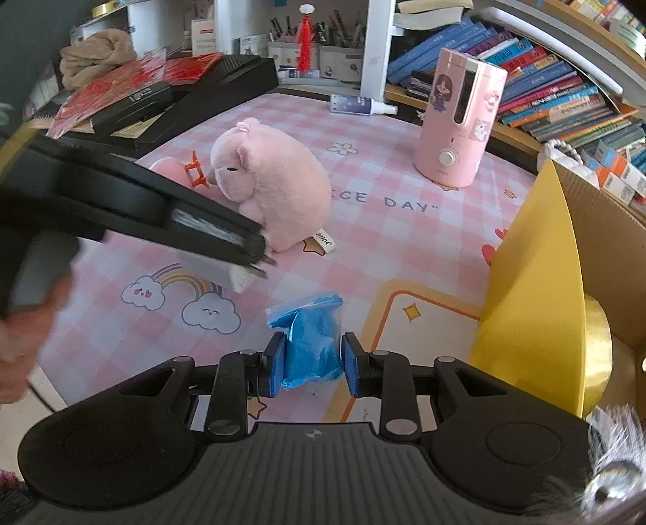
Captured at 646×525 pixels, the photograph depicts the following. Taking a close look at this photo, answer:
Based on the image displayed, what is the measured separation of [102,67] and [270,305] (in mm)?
992

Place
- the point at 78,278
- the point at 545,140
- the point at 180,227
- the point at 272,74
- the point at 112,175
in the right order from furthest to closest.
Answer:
1. the point at 272,74
2. the point at 545,140
3. the point at 78,278
4. the point at 180,227
5. the point at 112,175

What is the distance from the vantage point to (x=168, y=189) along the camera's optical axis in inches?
3.81

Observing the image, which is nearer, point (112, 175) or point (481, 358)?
point (112, 175)

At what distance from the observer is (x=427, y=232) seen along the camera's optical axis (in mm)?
278

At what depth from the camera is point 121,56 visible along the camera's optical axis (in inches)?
24.61

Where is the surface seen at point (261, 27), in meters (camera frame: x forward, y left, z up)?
(0.649, 0.143, 0.686)

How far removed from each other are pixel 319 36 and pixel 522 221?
670 millimetres

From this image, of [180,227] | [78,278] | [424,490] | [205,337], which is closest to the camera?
[424,490]

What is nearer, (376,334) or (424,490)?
(424,490)

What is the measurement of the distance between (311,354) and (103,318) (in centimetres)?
17.9

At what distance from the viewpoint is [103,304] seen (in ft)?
0.669

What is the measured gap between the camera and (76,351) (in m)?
0.174

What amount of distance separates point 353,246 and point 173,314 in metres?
0.157

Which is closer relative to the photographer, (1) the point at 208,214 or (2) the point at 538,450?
(2) the point at 538,450

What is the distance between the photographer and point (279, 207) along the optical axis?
218mm

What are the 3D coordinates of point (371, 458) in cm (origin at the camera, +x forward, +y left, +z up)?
(4.7, -1.1, -3.5)

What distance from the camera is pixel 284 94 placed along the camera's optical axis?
0.551 m

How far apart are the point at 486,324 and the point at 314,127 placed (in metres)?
0.372

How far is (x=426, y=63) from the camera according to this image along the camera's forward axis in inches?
17.87

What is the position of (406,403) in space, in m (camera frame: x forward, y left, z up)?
(0.065, -0.023, -0.032)

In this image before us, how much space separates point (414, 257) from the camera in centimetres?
25.4

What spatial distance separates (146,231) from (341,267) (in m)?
0.171
